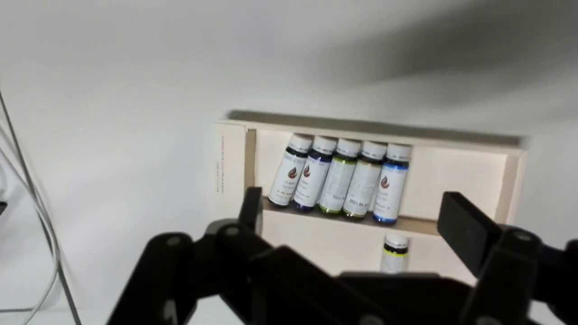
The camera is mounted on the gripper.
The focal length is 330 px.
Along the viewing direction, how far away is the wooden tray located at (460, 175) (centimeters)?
The distance between the lens and the wooden tray located at (460, 175) is 31.7 centimeters.
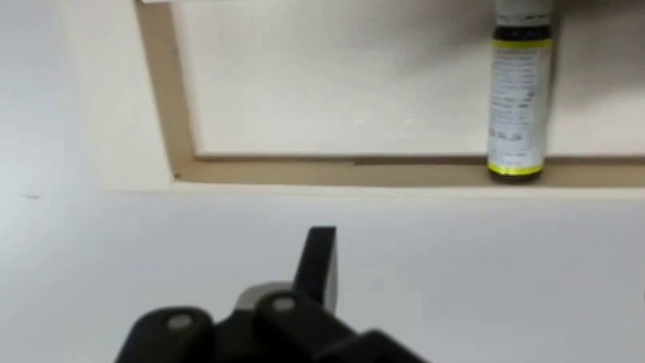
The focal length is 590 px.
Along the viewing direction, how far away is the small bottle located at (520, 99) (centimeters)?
The distance between the lens and the small bottle located at (520, 99) is 24.1 centimeters.
